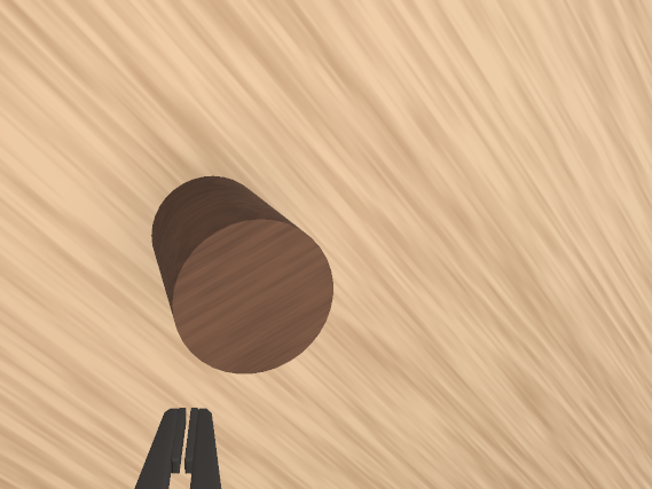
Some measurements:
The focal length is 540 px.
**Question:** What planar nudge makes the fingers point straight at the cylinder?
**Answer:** 1.2 cm right, 1.4 cm up

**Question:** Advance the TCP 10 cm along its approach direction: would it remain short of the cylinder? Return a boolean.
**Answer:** false

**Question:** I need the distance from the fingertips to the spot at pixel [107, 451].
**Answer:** ~15.4 cm

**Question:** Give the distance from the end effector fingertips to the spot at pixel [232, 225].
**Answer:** ~5.7 cm

